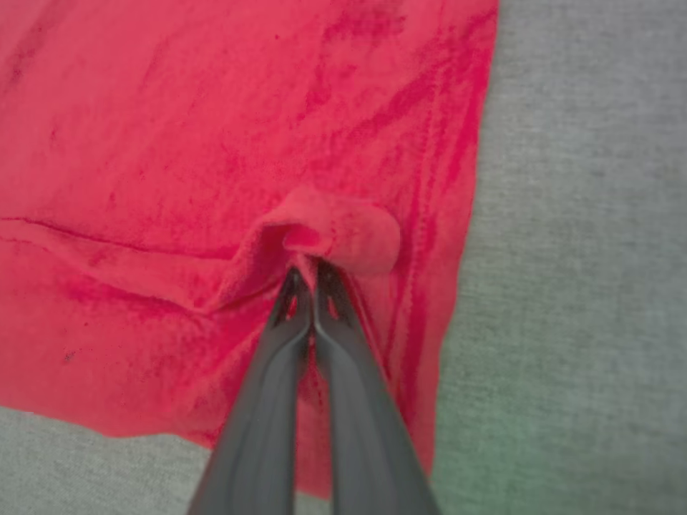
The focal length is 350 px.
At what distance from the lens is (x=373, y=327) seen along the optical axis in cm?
10.7

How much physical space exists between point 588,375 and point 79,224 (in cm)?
18.6

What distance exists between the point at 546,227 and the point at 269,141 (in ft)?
0.305

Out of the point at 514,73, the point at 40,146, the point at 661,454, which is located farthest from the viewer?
the point at 40,146

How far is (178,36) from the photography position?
141mm

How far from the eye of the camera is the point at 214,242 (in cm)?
12.2

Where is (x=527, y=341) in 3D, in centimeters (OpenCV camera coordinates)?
(5.2, 2.4, 10.5)

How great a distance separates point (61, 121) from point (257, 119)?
0.098 metres

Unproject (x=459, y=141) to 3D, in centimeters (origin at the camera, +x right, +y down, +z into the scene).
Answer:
(3.5, -3.6, 11.2)

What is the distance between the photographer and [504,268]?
10.8 cm

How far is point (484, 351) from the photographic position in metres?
0.106

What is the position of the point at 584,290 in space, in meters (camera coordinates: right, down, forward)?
(0.068, 0.009, 0.105)

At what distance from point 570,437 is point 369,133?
106mm

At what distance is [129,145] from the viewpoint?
13.4cm

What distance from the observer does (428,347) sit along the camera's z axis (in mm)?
105

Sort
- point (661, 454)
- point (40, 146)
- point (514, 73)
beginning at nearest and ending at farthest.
point (661, 454) → point (514, 73) → point (40, 146)

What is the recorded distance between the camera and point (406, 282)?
108 mm

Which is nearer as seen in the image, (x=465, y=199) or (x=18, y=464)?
(x=465, y=199)

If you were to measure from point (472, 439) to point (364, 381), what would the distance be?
0.057m

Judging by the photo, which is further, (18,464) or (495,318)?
(18,464)

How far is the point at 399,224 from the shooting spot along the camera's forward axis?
0.362ft

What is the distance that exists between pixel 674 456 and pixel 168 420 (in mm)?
147
